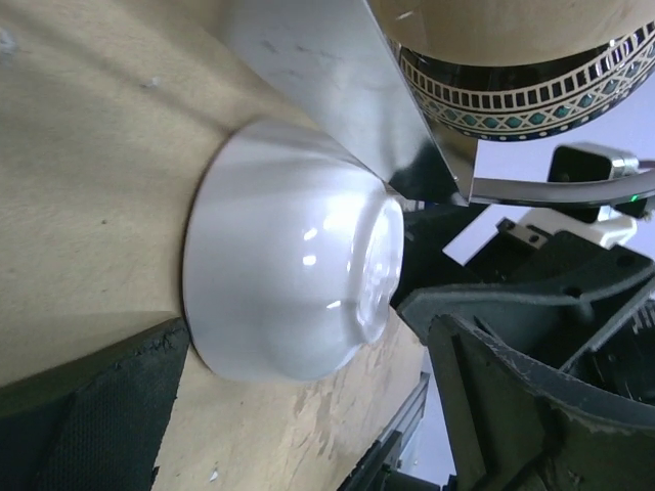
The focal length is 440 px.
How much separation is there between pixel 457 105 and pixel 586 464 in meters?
0.129

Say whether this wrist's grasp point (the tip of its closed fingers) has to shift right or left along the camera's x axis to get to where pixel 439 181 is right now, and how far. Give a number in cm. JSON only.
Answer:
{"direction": "right", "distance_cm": 4.7}

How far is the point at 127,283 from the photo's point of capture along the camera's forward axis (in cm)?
12.8

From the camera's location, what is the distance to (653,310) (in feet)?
0.818

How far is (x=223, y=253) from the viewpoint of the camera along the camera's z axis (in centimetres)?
13.8

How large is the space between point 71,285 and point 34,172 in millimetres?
29

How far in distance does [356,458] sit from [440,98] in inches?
13.44

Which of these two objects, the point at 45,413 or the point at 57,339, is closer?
the point at 45,413

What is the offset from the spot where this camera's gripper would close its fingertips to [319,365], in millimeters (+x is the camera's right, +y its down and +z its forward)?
(2, 16, 7)

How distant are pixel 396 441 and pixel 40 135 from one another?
49.4 cm

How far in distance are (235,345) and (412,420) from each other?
0.536 metres

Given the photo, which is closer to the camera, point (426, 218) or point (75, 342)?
point (75, 342)

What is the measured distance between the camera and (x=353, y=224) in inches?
5.70

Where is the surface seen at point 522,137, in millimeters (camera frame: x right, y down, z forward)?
(76, -42, 169)

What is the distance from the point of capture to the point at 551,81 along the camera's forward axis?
140mm

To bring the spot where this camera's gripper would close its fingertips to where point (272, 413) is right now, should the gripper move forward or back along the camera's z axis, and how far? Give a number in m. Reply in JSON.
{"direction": "forward", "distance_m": 0.078}

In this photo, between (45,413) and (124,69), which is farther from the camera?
(124,69)

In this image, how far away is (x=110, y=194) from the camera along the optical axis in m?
0.118

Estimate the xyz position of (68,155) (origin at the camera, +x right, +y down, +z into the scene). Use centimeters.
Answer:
(-6.2, -2.1, 10.6)

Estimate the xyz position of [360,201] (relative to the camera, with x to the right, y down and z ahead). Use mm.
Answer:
(11, -15, 148)

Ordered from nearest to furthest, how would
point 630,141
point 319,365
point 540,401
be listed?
point 540,401 < point 319,365 < point 630,141

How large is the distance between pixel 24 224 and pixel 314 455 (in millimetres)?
249

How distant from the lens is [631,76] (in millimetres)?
146

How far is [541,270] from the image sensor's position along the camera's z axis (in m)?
0.234

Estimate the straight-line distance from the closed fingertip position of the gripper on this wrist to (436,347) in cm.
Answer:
4.3

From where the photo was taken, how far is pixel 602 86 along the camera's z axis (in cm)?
14.4

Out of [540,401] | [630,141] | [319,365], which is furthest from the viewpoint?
[630,141]
